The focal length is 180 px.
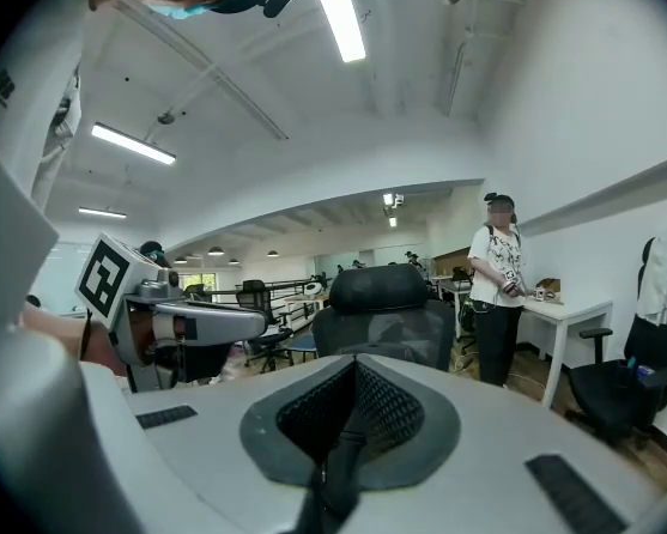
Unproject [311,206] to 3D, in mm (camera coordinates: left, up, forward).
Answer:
(333, 909, 2651)

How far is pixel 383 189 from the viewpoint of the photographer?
217.1 centimetres

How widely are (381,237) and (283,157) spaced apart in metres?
3.38

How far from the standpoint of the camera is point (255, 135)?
2.67 m

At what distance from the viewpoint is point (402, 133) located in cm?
201.0

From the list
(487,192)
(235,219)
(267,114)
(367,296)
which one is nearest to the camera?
(367,296)

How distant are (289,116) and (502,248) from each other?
3.17m

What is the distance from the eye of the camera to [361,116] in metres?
2.20

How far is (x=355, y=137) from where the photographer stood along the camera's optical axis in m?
2.25

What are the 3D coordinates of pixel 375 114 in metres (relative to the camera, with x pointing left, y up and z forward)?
(-0.556, 2.239, 2.124)

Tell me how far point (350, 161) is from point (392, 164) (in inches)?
23.01

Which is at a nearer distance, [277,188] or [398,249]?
[277,188]

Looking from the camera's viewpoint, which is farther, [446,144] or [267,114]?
[267,114]

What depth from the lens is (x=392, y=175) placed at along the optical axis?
2.10 m

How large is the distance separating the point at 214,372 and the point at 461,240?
13.815 feet

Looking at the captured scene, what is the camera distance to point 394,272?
65.8cm

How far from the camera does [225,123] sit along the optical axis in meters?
2.22

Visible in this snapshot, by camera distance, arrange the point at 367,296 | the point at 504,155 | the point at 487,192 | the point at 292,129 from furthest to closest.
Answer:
the point at 292,129
the point at 487,192
the point at 504,155
the point at 367,296

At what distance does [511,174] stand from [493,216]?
0.94 metres

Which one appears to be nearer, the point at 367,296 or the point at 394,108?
the point at 367,296

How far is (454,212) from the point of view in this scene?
3464 millimetres

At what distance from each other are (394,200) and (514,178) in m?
3.00

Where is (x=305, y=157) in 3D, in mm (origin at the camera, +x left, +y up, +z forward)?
(451, 1677, 2536)
